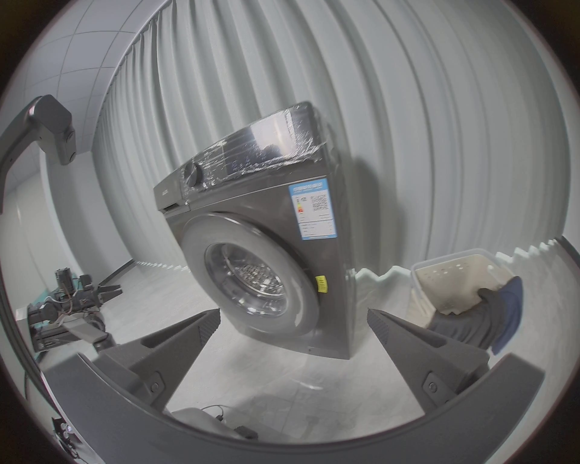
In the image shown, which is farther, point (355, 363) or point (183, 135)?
point (183, 135)

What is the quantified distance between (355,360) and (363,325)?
18.5cm

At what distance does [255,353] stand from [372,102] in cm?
129.7

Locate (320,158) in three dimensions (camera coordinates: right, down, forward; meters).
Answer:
(0.047, -0.115, 0.230)

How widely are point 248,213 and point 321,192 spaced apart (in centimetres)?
16.2

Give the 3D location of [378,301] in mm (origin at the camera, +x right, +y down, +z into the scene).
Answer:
(481, 380, 748)

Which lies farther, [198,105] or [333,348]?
[198,105]

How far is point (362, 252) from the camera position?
3.010 ft

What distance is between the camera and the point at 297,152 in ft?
0.756

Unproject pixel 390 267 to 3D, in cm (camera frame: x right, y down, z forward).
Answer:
(63.0, 22.7, 88.2)

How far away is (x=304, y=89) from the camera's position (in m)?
0.577

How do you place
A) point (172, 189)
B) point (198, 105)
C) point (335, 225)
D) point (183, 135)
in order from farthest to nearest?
point (183, 135) → point (198, 105) → point (172, 189) → point (335, 225)

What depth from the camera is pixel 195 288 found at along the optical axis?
131.0cm

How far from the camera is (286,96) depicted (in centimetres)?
62.7

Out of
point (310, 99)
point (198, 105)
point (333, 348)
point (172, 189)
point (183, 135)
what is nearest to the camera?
point (172, 189)

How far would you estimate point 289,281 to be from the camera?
0.343 meters

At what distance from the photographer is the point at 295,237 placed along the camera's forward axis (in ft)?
1.043

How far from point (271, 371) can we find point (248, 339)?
23.4cm

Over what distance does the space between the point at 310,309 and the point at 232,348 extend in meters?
0.677

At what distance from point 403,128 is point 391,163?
184 mm

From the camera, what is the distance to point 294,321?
41.5 cm

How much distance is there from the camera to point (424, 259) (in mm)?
755

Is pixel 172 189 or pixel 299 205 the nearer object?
pixel 299 205
